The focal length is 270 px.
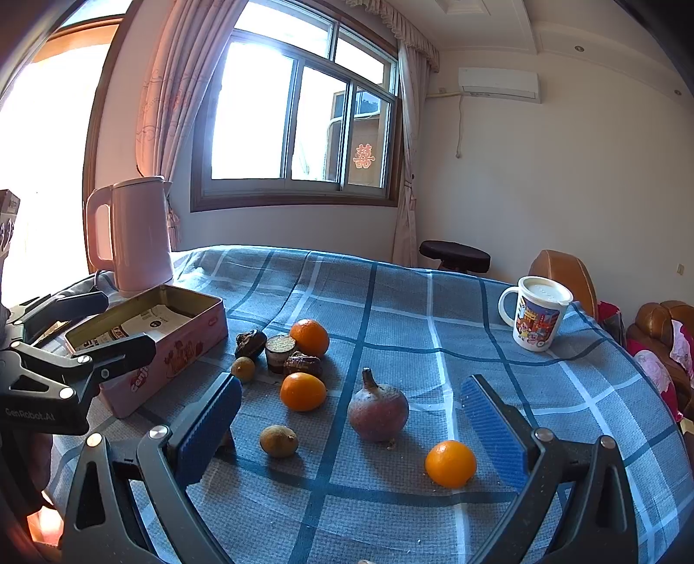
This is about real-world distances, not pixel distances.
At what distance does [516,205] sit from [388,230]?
48.65 inches

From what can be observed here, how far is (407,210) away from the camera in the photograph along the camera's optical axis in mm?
2354

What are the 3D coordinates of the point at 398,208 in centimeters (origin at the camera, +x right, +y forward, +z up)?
(46.1, 239.6, 85.2)

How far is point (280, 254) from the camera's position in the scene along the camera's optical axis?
0.515 meters

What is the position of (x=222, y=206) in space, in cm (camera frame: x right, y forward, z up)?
(-64.5, 117.7, 46.8)

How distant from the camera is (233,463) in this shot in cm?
16.1

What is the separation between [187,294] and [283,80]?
5.248 ft

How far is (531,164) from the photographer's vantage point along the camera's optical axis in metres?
1.720

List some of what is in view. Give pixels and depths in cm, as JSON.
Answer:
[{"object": "purplish stemmed fruit", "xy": [378, 411], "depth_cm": 18.7}, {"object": "brown longan", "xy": [278, 440], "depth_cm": 17.1}]

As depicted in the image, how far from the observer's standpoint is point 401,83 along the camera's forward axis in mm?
1777

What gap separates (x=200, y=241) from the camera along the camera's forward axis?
1.136 m

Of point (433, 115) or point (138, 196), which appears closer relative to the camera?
point (138, 196)

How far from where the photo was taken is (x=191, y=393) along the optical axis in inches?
8.71

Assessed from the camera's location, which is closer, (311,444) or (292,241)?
(311,444)

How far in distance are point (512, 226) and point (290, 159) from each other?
6.321 ft

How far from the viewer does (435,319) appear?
0.426 meters

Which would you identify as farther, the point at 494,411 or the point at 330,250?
the point at 330,250

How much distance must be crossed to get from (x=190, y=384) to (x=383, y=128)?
2483 mm
